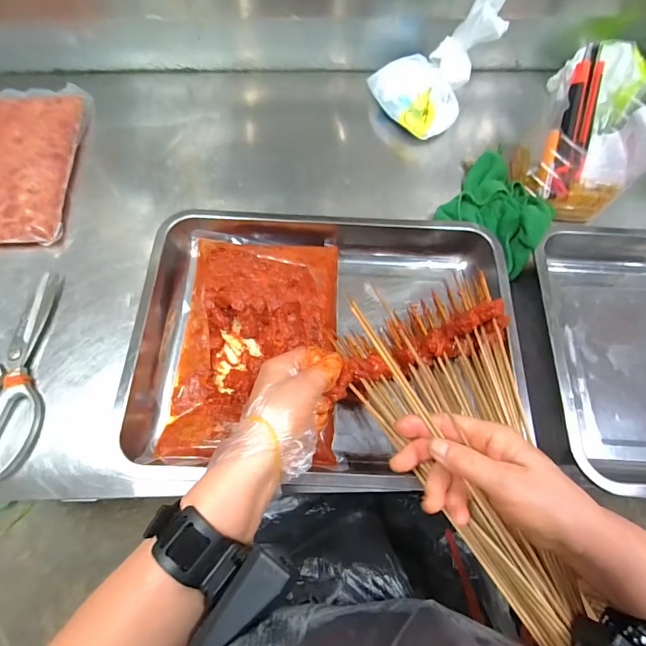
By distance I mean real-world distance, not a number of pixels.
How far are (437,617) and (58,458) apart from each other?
0.374 m

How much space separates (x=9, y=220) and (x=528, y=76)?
760 millimetres

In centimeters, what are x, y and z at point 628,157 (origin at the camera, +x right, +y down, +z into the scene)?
(37.1, -20.1, 47.2)

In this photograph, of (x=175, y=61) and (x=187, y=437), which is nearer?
(x=187, y=437)

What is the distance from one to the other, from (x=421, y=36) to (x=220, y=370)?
584mm

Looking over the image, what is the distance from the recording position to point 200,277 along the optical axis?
1.451 ft

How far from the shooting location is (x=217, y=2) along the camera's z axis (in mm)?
512

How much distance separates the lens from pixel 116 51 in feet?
1.958

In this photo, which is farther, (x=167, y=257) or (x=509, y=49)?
(x=509, y=49)

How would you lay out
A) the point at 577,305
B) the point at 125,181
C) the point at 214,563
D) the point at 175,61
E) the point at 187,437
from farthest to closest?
the point at 175,61
the point at 125,181
the point at 577,305
the point at 187,437
the point at 214,563

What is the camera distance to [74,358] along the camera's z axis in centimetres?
42.4

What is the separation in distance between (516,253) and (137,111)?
0.553 meters

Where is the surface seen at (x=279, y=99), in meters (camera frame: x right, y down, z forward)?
(-0.064, -0.327, 0.572)

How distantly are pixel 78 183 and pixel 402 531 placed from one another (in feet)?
2.020

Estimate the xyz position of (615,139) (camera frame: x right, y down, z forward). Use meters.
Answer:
(0.368, -0.230, 0.489)

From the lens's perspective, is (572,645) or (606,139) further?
(606,139)

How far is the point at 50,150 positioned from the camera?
511 millimetres

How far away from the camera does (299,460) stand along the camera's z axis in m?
0.278

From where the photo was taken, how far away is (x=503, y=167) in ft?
1.701

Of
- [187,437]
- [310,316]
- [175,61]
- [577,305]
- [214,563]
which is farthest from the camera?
[175,61]

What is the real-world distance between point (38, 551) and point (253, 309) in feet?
3.314

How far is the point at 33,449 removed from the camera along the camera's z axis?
387mm

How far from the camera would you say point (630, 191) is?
2.003 feet
